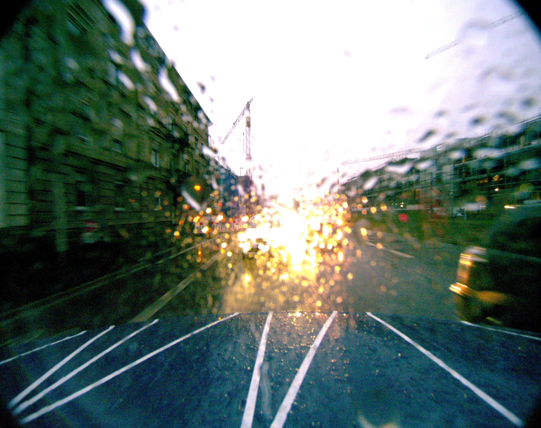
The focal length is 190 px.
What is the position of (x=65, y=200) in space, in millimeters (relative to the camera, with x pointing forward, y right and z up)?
(8660, -9407, 691)

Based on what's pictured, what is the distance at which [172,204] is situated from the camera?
19.0 m

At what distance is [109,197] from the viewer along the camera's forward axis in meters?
11.0

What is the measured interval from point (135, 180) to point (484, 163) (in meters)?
68.0

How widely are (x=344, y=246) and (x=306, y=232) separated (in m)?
2.92

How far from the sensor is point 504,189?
38.0 m

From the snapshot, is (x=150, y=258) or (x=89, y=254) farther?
(x=150, y=258)

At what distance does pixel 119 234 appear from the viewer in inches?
458

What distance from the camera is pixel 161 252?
8.75 metres

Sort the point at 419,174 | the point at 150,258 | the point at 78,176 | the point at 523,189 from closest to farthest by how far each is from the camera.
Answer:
the point at 150,258 < the point at 78,176 < the point at 523,189 < the point at 419,174

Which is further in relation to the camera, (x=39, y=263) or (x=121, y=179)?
(x=121, y=179)

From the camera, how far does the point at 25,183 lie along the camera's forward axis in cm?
734

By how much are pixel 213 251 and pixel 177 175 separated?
9.43m

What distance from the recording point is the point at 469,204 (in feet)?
141

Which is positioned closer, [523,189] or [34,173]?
[34,173]

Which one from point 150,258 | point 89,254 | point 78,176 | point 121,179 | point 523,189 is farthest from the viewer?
point 523,189

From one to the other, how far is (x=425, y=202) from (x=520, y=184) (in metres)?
22.6

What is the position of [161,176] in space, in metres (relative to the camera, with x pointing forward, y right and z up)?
(16.07, -9.33, 3.36)

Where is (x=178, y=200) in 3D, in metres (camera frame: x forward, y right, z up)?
(19.51, -9.53, 1.55)

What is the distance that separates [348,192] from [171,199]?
866 inches

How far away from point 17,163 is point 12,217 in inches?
79.5

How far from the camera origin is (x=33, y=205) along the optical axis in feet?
24.7

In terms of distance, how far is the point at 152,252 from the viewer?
8613 millimetres
